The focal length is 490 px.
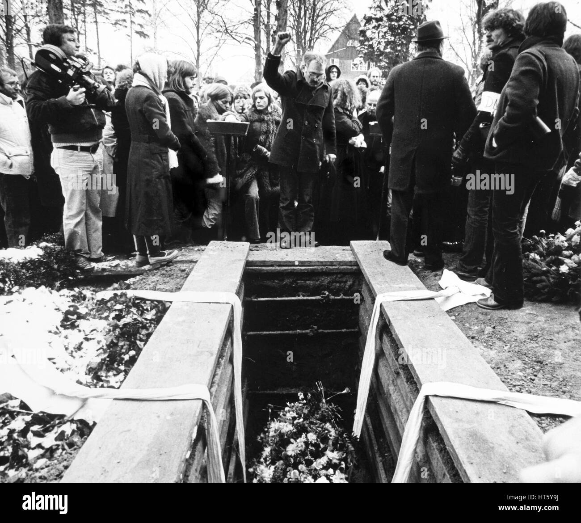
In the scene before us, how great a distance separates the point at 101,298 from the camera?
13.2ft

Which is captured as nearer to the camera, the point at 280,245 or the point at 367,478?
the point at 367,478

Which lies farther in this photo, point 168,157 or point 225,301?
point 168,157

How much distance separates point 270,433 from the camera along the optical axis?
4730 mm

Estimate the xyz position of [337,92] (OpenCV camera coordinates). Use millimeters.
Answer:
(593, -2129, 6133)

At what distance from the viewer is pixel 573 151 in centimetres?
480

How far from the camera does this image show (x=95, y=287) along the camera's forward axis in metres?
4.68

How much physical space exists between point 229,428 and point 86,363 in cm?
113

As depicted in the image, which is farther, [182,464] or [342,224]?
[342,224]

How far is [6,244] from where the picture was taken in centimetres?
598

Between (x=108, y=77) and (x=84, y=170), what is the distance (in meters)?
2.83

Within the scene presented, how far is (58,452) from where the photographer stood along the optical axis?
2.33 m

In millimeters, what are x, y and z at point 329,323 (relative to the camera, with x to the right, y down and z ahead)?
(401, 642, 5055)

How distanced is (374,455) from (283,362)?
4.92ft

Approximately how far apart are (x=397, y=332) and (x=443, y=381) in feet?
2.25

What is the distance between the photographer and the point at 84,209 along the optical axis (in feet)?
16.5

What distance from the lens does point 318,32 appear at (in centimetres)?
2172

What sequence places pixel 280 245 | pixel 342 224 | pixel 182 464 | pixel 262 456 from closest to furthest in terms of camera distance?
pixel 182 464 < pixel 262 456 < pixel 280 245 < pixel 342 224

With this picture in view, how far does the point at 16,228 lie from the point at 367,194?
4464 millimetres

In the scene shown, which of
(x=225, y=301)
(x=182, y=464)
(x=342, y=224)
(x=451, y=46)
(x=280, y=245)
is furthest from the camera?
(x=451, y=46)

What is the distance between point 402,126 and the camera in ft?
14.4

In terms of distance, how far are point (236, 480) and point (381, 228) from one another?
3.61 meters

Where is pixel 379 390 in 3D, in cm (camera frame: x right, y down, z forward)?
(71, 103, 392)
